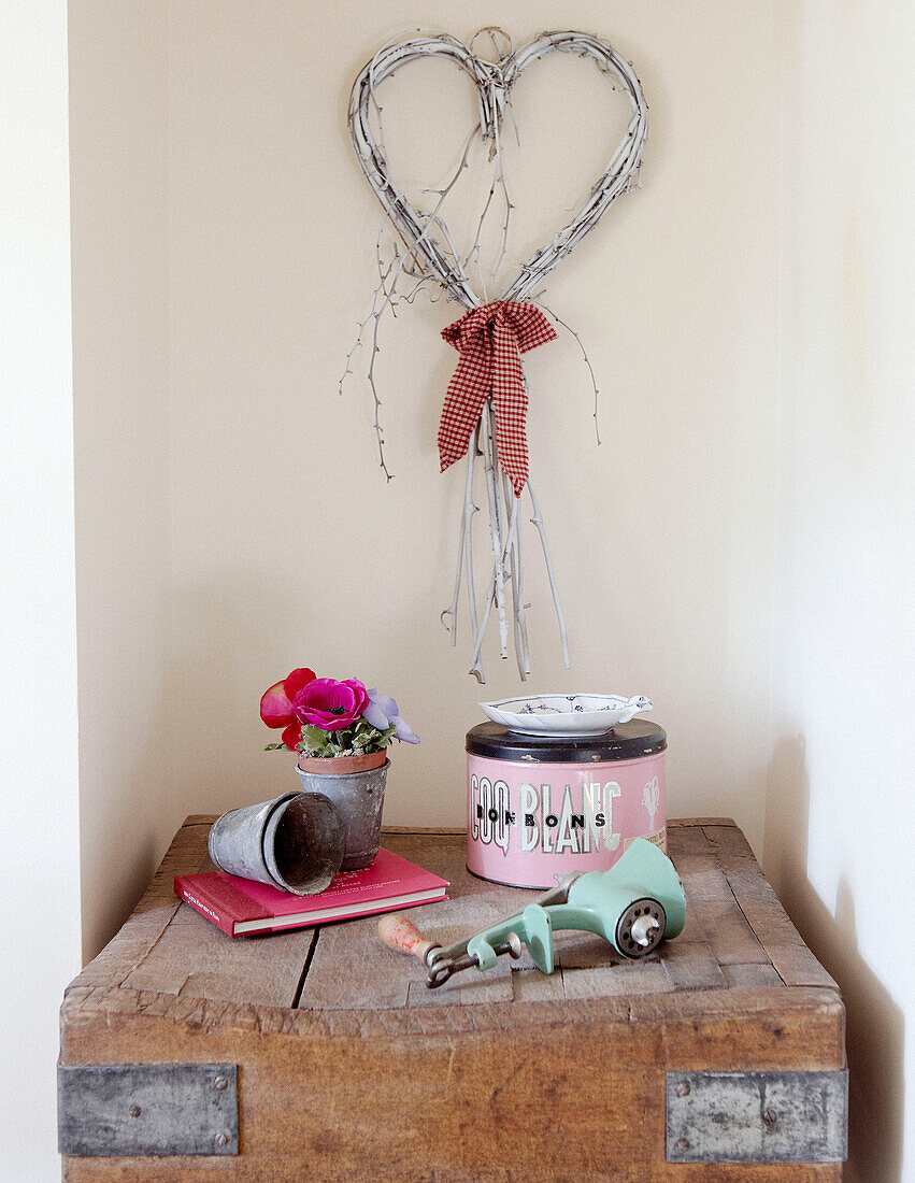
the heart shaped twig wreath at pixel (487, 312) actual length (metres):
0.7
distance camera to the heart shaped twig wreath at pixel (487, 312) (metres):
1.6
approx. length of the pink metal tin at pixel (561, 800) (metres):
0.2
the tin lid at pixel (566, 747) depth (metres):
1.4
